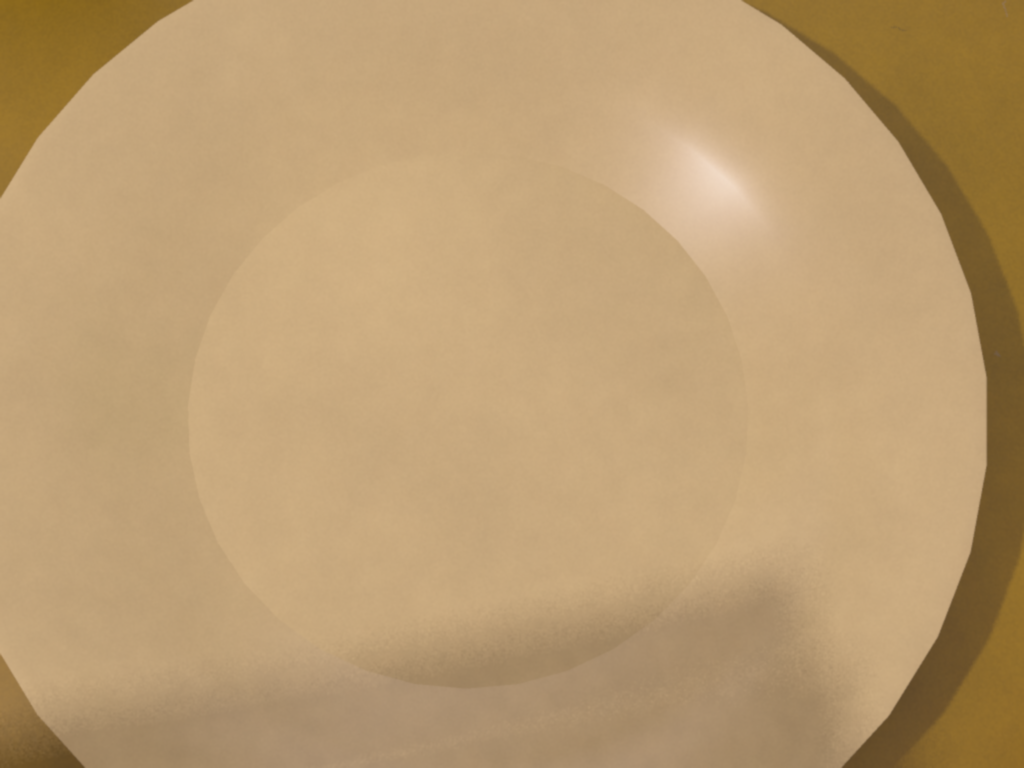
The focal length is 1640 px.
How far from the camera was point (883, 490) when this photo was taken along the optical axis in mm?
317

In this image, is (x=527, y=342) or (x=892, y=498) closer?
(x=892, y=498)

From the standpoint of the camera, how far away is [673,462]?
331mm

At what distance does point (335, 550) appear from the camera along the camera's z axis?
32.5cm

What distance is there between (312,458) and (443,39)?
94mm

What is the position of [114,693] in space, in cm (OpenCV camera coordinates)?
(-7.3, 5.7, 30.1)

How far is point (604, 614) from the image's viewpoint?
0.321m

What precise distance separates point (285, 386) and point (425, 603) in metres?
0.053

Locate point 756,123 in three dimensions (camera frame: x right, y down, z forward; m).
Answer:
(0.051, -0.054, 0.341)

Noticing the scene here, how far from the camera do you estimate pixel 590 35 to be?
34.7 cm

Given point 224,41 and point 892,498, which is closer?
point 892,498

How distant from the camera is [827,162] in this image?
0.336 m

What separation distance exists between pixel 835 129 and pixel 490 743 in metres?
0.141

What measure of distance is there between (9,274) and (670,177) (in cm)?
13.6

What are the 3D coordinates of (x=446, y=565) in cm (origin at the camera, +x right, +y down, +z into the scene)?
(-1.3, 3.6, 32.4)

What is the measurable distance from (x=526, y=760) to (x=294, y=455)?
0.077m

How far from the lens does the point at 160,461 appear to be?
32.8 centimetres

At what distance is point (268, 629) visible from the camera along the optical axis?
0.319 metres

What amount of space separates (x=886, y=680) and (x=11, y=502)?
0.166m

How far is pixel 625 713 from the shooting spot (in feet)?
1.019
